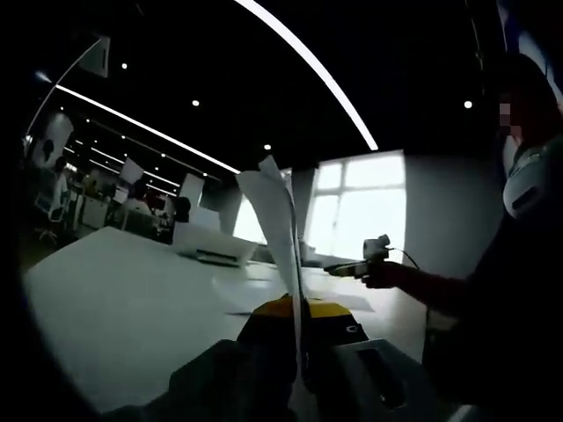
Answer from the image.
Q1. Which is the more distant of the surface at column 379, row 324 and the surface at column 419, row 250? Answer in a sentence.
A1. The surface at column 419, row 250 lies farther out.

Q2. Figure out the depth difference between the surface at column 398, row 258 and the closer surface at column 307, row 290
Tell me briefly.
A2. Approximately 60.0 inches.

Q3. what depth is the surface at column 163, row 263 at
Tell me briefly.
A3. 17.0 inches, roughly.

Q4. Guess how far the surface at column 304, row 264 is from the lens. Tell me briefly.
A4. Roughly 104.4 inches from the viewpoint.

Q5. What's the camera depth reading for the surface at column 216, row 218? Tell me briefly.
A5. 44.3 inches.

Q6. Roughly how far is the surface at column 398, row 258 from the surface at column 419, row 250 in the actual scene? Answer in a sentence.
A6. It comes to 11.9 inches.

